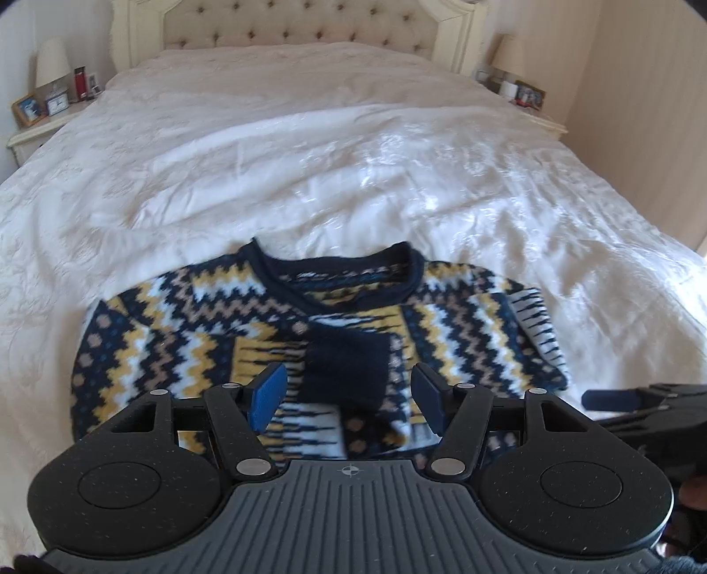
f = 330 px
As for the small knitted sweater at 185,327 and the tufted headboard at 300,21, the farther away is the tufted headboard.
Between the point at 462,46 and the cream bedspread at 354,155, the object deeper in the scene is the point at 462,46.
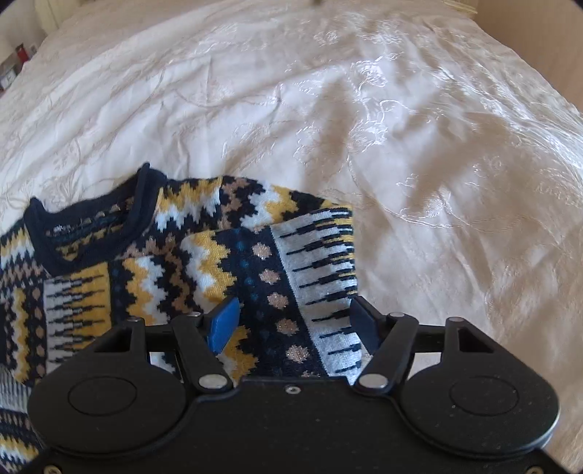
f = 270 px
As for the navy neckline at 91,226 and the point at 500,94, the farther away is the point at 500,94.
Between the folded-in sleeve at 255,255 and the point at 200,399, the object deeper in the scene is the folded-in sleeve at 255,255.
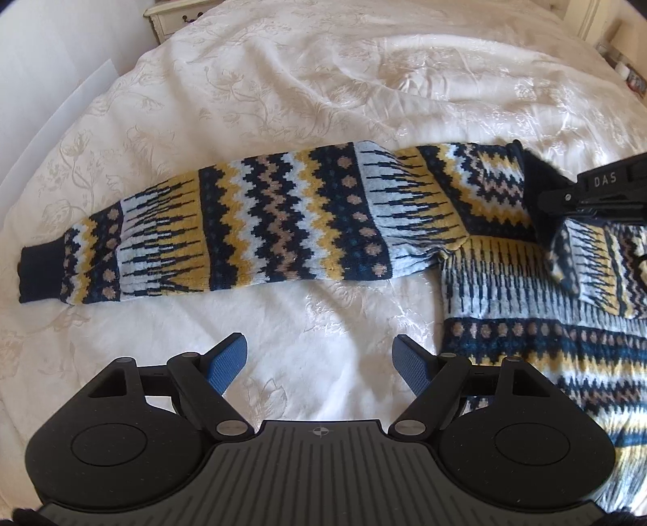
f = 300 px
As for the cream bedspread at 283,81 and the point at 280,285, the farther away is the cream bedspread at 283,81.
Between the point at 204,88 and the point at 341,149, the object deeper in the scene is the point at 204,88.
